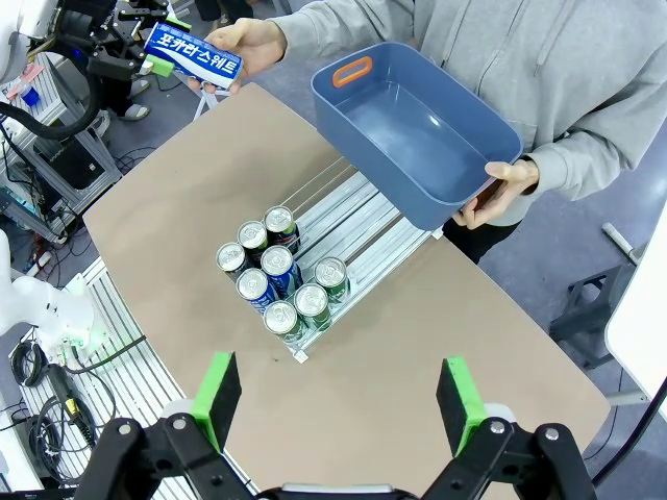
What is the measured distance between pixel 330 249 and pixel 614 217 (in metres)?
1.831

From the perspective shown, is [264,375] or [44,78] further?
[44,78]

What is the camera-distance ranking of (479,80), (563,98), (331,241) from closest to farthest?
1. (563,98)
2. (479,80)
3. (331,241)

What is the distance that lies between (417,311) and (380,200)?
0.244 metres

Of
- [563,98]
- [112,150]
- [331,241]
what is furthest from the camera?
[112,150]

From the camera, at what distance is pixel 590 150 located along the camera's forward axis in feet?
1.511

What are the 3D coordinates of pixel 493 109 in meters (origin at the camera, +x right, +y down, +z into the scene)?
(0.254, -0.236, 0.522)

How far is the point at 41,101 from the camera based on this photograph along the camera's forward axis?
4.278 feet

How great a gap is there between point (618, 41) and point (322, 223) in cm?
62.9

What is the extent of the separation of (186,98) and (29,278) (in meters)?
1.823

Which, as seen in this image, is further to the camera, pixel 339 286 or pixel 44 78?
pixel 44 78

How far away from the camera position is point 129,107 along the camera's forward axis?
2.098 metres

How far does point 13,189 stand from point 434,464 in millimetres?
2321

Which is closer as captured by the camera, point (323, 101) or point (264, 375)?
point (323, 101)

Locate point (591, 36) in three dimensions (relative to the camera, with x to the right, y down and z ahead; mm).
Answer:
(344, -296, 346)

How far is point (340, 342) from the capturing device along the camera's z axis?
2.225 feet

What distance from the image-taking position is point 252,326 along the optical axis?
27.62 inches

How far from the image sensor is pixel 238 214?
794 mm

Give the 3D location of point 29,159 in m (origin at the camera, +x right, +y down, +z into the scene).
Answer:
(-1.423, -0.470, 1.305)

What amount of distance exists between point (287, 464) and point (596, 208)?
198.0 cm

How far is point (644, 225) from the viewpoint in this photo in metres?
1.623

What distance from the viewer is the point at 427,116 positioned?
0.577m

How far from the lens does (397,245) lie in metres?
0.735
